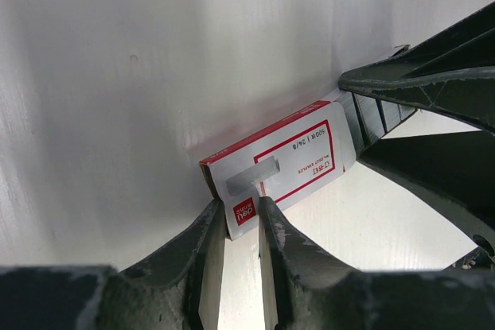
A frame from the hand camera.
Please estimate how far the red-and-white box at x=296, y=155 lies ahead of the gripper tips along its pointing axis.
Answer: 1.9 centimetres along the approach axis.
Can you see if the red-and-white box at x=296, y=155 is left of the fingertips?
Answer: nope
